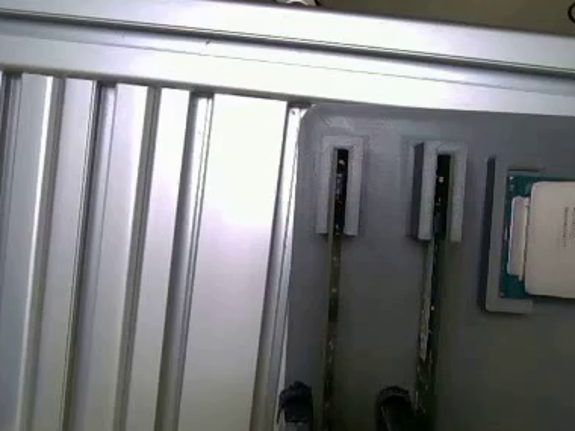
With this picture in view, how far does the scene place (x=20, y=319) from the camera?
0.25m

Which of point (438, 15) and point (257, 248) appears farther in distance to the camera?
point (438, 15)

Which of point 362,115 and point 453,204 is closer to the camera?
point 453,204

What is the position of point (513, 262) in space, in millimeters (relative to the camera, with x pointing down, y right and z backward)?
(17, 82, -214)

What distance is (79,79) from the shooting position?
244mm

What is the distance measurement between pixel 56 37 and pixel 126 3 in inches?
1.32

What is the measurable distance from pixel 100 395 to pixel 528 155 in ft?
0.65

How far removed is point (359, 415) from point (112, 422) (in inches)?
4.05

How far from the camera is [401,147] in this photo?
22.9 cm

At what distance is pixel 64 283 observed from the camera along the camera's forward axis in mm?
247

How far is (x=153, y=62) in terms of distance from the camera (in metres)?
0.24

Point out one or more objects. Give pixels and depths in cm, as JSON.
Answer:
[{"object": "grey parts tray", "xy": [568, 392], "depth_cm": 22.5}]

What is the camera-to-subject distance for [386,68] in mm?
241

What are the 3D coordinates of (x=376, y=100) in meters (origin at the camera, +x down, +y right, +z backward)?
(-0.045, 0.035, -0.237)

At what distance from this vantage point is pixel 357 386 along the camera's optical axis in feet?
0.75

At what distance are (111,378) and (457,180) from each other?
0.16 m

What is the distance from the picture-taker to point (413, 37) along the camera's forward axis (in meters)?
0.23

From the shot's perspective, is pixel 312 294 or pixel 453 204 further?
pixel 312 294
